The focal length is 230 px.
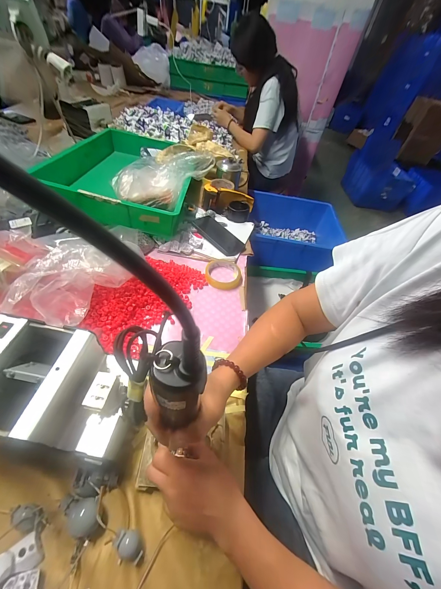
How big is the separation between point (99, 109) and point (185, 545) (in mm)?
1455

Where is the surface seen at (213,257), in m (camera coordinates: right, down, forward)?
(-0.021, -0.103, 0.638)

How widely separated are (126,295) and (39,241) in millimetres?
205

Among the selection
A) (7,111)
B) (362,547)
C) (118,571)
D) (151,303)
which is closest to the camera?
(362,547)

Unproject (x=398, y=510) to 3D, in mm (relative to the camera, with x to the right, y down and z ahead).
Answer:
(129, 156, 167)

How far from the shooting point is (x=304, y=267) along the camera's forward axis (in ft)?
3.76

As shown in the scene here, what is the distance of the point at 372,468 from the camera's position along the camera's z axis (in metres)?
0.19

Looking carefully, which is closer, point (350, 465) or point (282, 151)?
point (350, 465)

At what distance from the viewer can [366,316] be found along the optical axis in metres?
0.24

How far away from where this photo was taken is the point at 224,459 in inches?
13.89

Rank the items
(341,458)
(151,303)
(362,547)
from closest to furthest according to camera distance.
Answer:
(362,547) < (341,458) < (151,303)

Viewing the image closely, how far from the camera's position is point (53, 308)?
0.39 meters

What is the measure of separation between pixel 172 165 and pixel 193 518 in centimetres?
85.1

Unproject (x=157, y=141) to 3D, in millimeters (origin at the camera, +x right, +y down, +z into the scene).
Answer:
(-291, -703, 1061)

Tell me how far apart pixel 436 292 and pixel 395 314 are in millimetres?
34

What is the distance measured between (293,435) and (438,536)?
0.23 metres

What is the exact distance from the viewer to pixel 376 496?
0.18 meters

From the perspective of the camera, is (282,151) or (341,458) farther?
(282,151)

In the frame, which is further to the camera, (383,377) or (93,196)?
(93,196)

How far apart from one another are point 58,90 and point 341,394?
5.298 ft

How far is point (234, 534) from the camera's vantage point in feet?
0.78

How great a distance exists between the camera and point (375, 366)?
8.23 inches

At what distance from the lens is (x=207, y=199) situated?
779 mm
